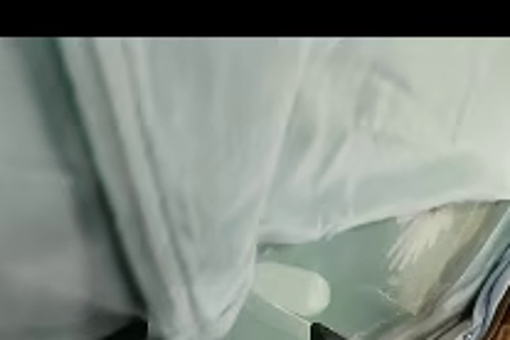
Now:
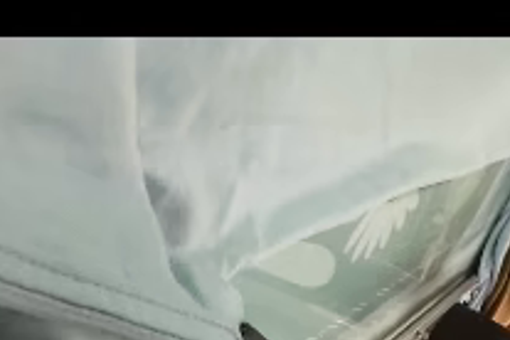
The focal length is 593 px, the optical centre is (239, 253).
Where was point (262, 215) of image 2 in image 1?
[345, 188]
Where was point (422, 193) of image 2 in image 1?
[455, 214]
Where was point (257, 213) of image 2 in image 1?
[342, 183]
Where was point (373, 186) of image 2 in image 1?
[428, 190]
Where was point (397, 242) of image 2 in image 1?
[425, 262]
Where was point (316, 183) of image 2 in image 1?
[390, 170]
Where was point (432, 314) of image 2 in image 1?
out of view
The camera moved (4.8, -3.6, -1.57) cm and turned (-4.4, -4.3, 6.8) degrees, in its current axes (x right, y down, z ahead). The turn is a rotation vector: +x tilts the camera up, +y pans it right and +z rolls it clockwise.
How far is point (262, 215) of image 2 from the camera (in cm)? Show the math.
In image 1: (345, 188)
Lens distortion: small
Corrected for the turn = (345, 188) rotated by (4.4, 4.3, -6.8) degrees = (382, 125)
Shift in x = 382 - 262 = 120 px
Pixels from centre = 382 - 239 = 143 px
Depth = (focal length * move right - pixels from centre * move ahead) / shift = (593 * 4.8 - 143 * (-1.57)) / 120 = (2846.4 - (-224.51)) / 120 = 3070.91 / 120 = 25.6 cm
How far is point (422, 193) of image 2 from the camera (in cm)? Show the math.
In image 1: (455, 214)
Lens distortion: small
Corrected for the turn = (455, 214) rotated by (4.4, 4.3, -6.8) degrees = (500, 137)
Shift in x = 500 - 422 = 78 px
Pixels from centre = 500 - 239 = 261 px
Depth = (focal length * move right - pixels from centre * move ahead) / shift = (593 * 4.8 - 261 * (-1.57)) / 78 = (2846.4 - (-409.77)) / 78 = 3256.17 / 78 = 41.7 cm
